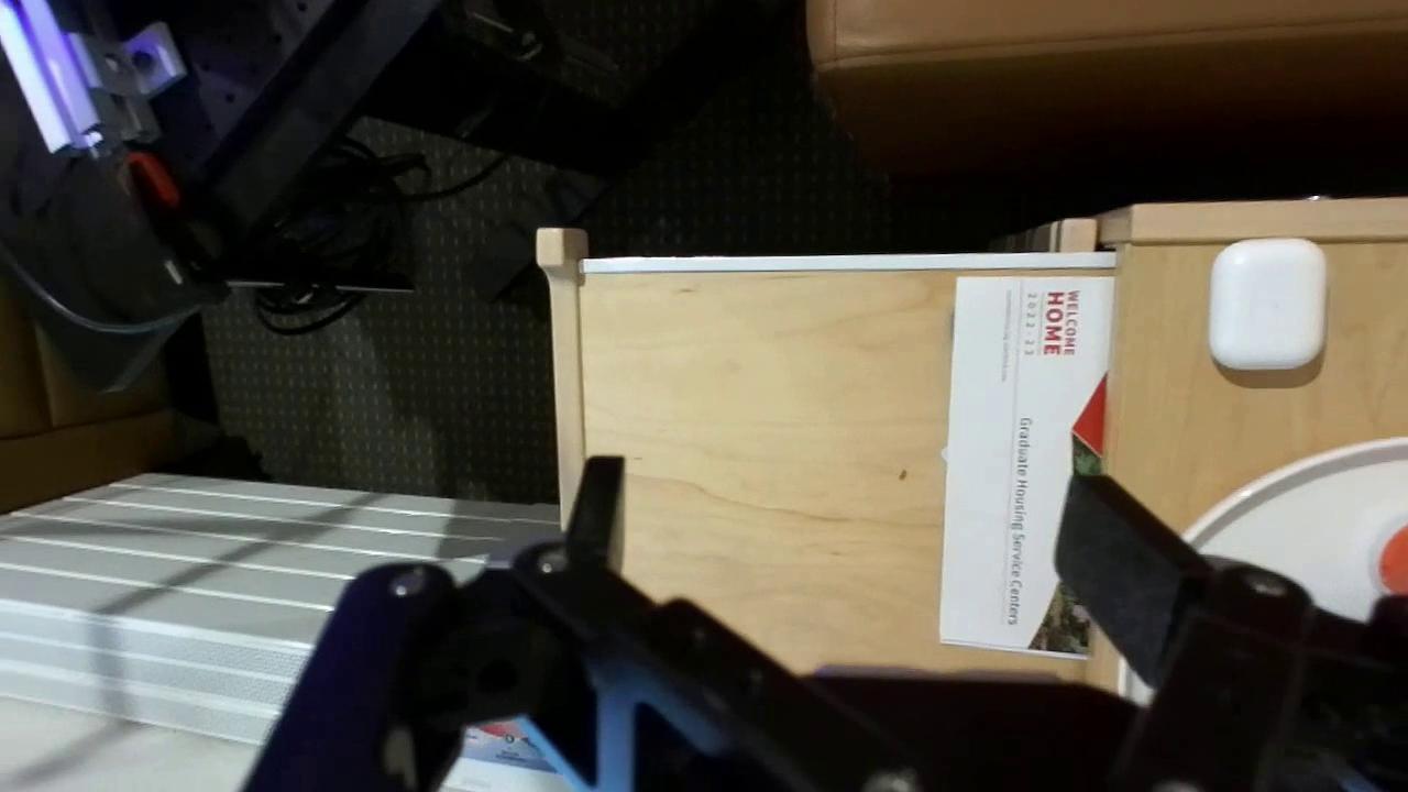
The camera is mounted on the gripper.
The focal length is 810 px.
longest extent of the white paper leaflet seen at (x=985, y=462) = 218 millimetres
lens-to-flat wooden pull-out tray seen at (x=770, y=385) distance = 496 millimetres
camera depth of the white paper leaflet seen at (x=985, y=462) = 468 millimetres
